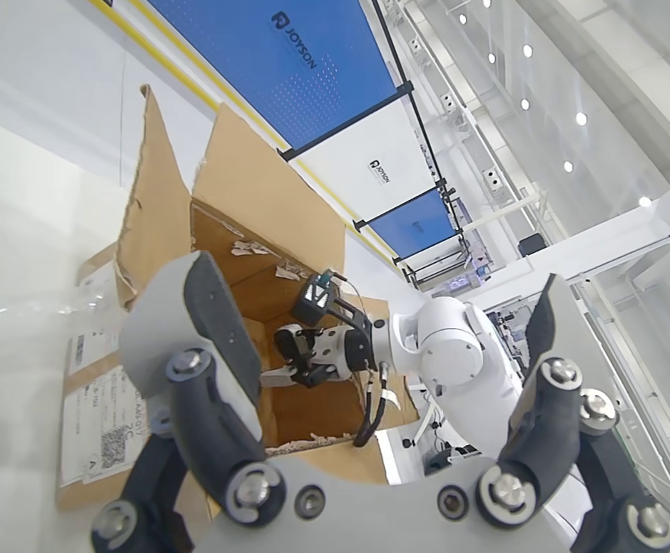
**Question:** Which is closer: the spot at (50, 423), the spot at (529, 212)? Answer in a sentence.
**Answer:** Of the spot at (50, 423) and the spot at (529, 212), the one in front from the camera's view is the spot at (50, 423).

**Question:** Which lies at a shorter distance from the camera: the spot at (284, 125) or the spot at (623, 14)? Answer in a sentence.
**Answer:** Of the two, the spot at (284, 125) and the spot at (623, 14), the one nearest the camera is the spot at (284, 125).

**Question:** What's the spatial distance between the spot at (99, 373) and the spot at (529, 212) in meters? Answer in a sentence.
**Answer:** The estimated distance from the spot at (529, 212) to the spot at (99, 373) is 8.36 meters.

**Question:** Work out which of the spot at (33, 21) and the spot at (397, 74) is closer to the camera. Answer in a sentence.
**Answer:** Between the spot at (33, 21) and the spot at (397, 74), the one more in the foreground is the spot at (33, 21).

